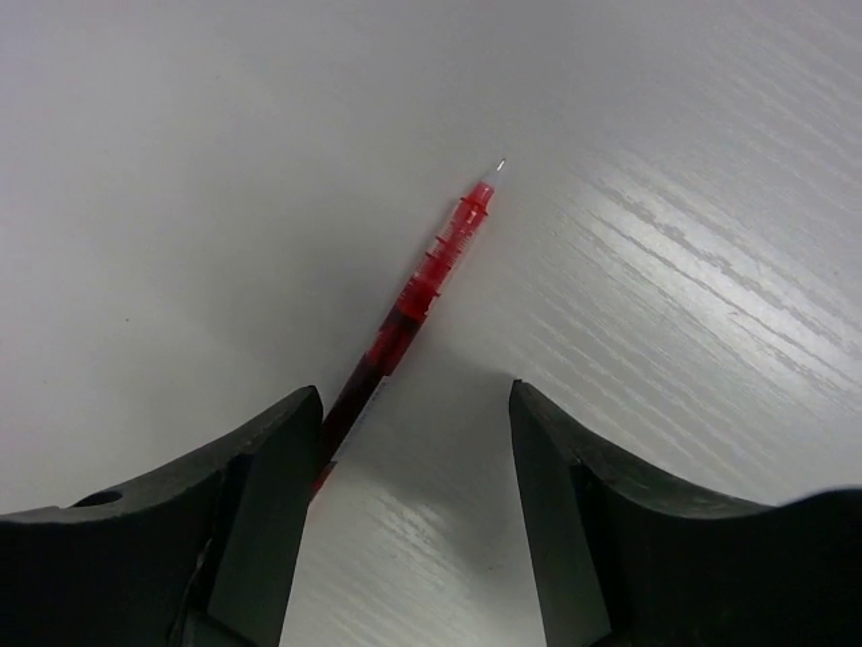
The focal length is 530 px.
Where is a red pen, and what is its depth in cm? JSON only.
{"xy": [423, 289], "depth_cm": 14.9}
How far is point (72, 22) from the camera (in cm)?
15.1
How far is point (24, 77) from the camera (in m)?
0.154
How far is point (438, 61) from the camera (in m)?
0.146
